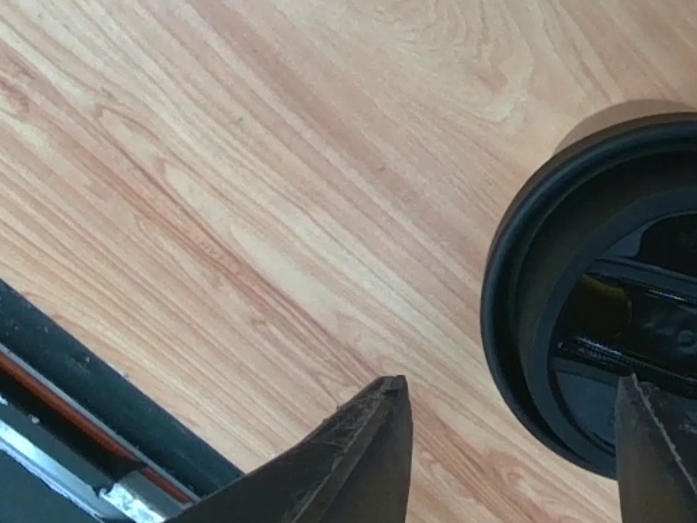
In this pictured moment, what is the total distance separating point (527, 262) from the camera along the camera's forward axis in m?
0.185

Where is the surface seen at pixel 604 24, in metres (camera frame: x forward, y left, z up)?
(0.247, -0.076, 0.070)

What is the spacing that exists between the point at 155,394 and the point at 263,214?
0.085m

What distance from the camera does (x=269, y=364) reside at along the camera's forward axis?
31.5 cm

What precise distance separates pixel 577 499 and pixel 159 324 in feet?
0.538

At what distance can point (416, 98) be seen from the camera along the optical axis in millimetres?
268

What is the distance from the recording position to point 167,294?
31.3cm

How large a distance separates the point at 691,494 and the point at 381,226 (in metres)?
0.207

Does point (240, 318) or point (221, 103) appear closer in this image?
point (221, 103)

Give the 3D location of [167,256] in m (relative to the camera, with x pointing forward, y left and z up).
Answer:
(0.308, 0.059, 0.001)

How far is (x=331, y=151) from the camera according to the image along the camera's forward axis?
28.1 centimetres

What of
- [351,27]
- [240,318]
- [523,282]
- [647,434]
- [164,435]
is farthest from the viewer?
[164,435]

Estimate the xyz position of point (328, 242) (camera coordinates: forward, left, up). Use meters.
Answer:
(0.293, 0.005, 0.006)

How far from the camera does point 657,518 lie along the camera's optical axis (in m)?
0.091

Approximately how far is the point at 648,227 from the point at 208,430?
0.211 meters

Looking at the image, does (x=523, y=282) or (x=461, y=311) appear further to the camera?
(x=461, y=311)

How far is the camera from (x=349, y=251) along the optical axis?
0.292 m

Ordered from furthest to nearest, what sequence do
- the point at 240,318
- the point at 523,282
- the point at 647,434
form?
the point at 240,318, the point at 523,282, the point at 647,434

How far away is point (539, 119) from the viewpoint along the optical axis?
0.859 ft

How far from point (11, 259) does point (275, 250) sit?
0.092 m

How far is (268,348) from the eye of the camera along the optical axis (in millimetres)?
313

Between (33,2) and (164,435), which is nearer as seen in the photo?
(33,2)

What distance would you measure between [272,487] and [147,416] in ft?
0.849
